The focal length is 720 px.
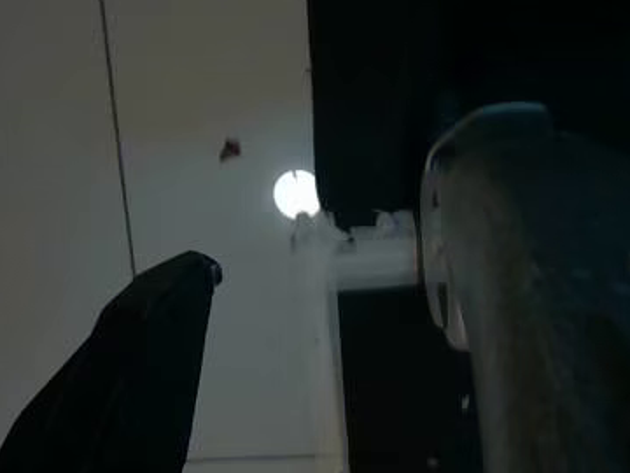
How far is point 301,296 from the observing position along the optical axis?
2.196ft

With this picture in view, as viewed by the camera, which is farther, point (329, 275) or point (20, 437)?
point (329, 275)

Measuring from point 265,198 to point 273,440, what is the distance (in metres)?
0.236

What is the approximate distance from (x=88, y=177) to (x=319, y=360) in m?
0.270

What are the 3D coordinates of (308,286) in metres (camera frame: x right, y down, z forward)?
(-0.005, 0.045, 0.666)

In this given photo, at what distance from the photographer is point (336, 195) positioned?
24.06 inches

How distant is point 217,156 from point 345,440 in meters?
0.303

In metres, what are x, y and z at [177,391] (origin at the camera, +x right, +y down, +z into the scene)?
(-0.018, 0.020, 0.099)

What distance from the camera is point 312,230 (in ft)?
2.139

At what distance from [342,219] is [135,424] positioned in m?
0.540

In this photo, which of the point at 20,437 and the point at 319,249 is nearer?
the point at 20,437

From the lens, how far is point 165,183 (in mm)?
652

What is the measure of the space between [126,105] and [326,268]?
22.9 cm

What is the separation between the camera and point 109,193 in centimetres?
66.2

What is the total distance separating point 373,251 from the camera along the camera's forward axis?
0.650 metres

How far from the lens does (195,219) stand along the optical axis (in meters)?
0.657

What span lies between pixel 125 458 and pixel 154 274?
0.093 ft

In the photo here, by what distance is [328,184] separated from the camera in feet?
1.999

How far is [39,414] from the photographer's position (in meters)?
0.079

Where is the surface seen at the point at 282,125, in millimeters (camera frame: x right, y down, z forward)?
(-28, -98, 625)
